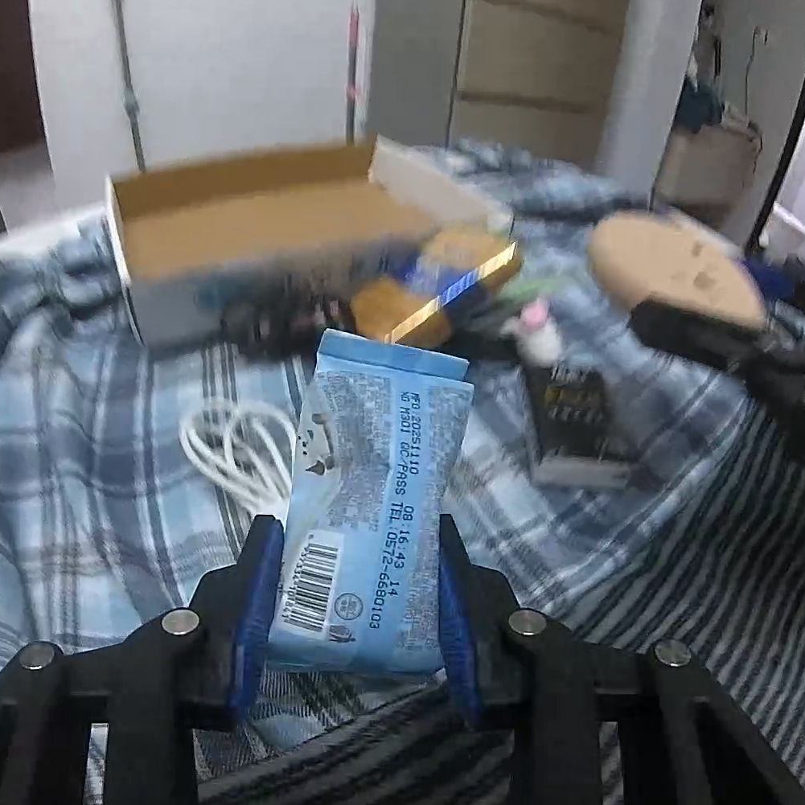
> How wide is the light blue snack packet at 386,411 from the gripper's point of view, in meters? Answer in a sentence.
A gripper closing on the light blue snack packet at 386,411 needs an opening of about 0.033 m.
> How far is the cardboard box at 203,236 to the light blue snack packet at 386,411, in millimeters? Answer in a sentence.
Going straight from the cardboard box at 203,236 to the light blue snack packet at 386,411 covers 284 mm.
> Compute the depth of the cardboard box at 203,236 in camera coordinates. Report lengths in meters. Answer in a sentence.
The cardboard box at 203,236 is at a depth of 0.342 m.
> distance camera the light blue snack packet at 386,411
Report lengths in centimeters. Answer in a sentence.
The camera is separated from the light blue snack packet at 386,411 by 11.6 cm.
